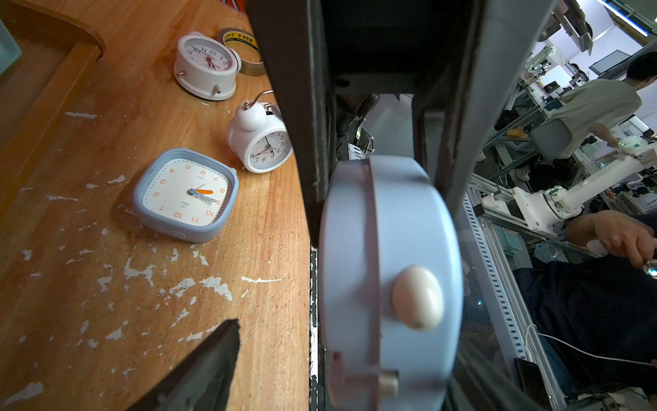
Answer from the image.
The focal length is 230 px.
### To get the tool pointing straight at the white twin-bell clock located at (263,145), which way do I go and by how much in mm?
It needs 93mm to the left and 7mm up.

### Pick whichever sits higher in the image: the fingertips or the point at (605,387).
The fingertips are higher in the image.

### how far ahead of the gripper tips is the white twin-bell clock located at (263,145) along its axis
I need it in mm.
248mm from the fingertips.

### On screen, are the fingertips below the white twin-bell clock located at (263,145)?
Yes.

